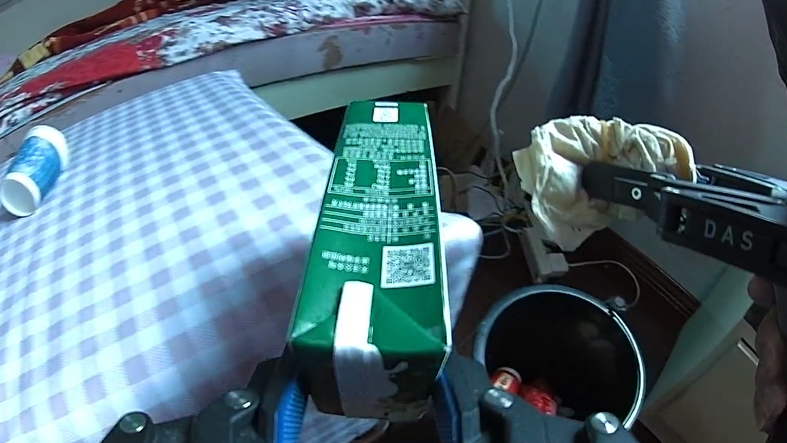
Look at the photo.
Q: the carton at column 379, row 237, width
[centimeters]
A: 3.8 centimeters.
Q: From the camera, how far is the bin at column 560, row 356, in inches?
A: 19.4 inches.
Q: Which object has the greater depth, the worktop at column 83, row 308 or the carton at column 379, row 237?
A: The worktop.
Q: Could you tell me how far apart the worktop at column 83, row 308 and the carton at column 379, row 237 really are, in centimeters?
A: 20.4 centimeters.
